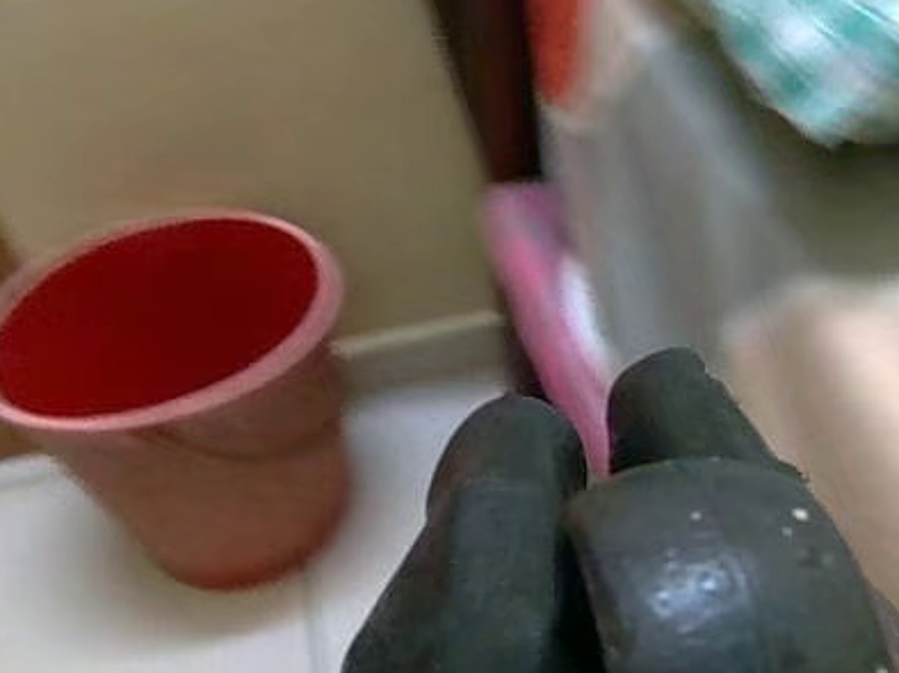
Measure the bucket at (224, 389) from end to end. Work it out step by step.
Actual size ~ 34.0 cm
Opposite edges: (69, 252), (345, 497)
Size in pixels = sqrt((345 - 69)**2 + (497 - 252)**2) = 369 px
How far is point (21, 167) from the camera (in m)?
0.82
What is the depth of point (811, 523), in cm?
7.7
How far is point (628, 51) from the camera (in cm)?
50.1
